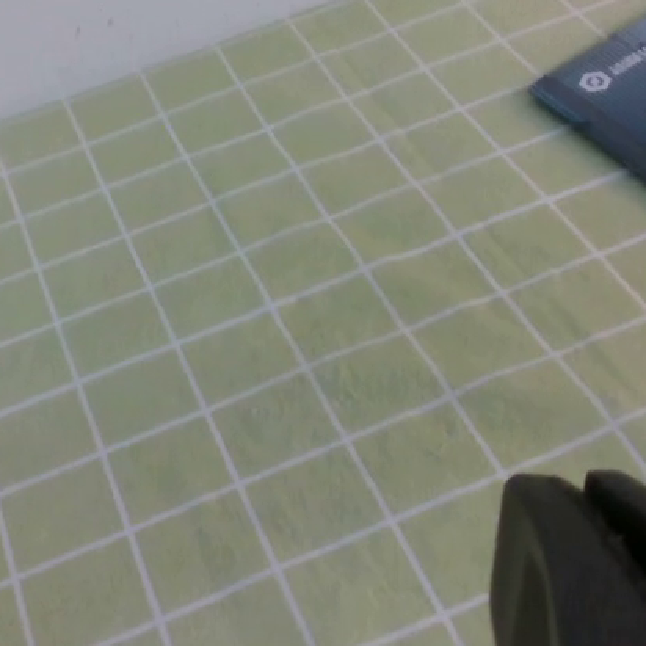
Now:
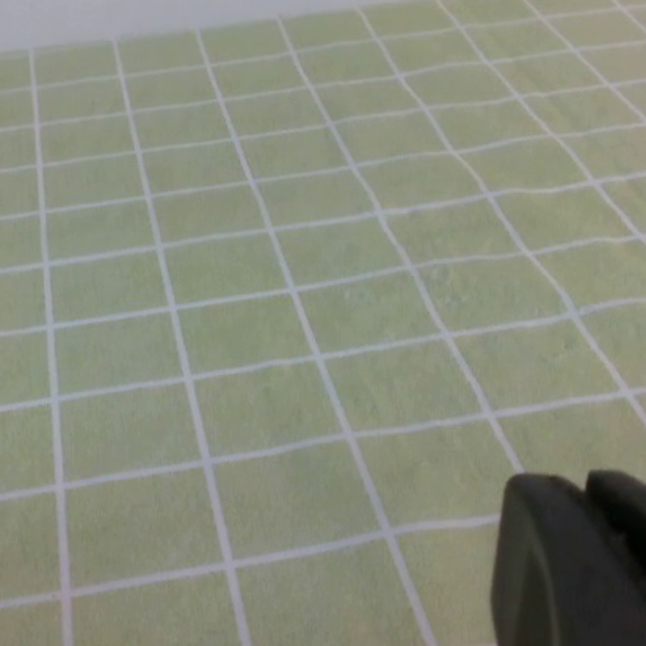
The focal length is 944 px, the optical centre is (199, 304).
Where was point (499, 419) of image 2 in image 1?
[399, 524]
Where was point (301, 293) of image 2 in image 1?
[214, 414]
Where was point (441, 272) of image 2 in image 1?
[333, 369]
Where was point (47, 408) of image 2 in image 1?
[10, 589]
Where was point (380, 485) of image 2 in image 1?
[309, 616]
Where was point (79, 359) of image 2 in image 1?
[28, 528]
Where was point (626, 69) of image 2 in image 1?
[474, 86]
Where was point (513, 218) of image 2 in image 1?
[389, 291]
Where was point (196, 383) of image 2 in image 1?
[137, 534]
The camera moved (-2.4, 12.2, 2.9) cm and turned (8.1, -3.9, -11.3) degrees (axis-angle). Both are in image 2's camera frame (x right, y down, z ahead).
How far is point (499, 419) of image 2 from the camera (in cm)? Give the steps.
Same point in image 1: (399, 524)
Lens distortion: small
Corrected for the turn = (399, 524) rotated by (-8.1, 3.9, 11.3) degrees = (414, 719)
Parallax in y = 719 - 419 = 300 px
Pixels from centre = 719 - 304 = 415 px
Depth = (focal length · move down - pixels from centre · move ahead) / parallax = (944 · 12.2 - 415 · 2.9) / 300 = (11516.8 - 1203.5) / 300 = 10313.3 / 300 = 34.4 cm
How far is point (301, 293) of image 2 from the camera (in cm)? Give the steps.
Same point in image 1: (214, 414)
Lens distortion: small
Corrected for the turn = (214, 414) rotated by (-8.1, 3.9, 11.3) degrees = (243, 559)
Parallax in y = 559 - 293 = 266 px
Pixels from centre = 559 - 304 = 255 px
Depth = (focal length · move down - pixels from centre · move ahead) / parallax = (944 · 12.2 - 255 · 2.9) / 266 = (11516.8 - 739.5) / 266 = 10777.3 / 266 = 40.5 cm
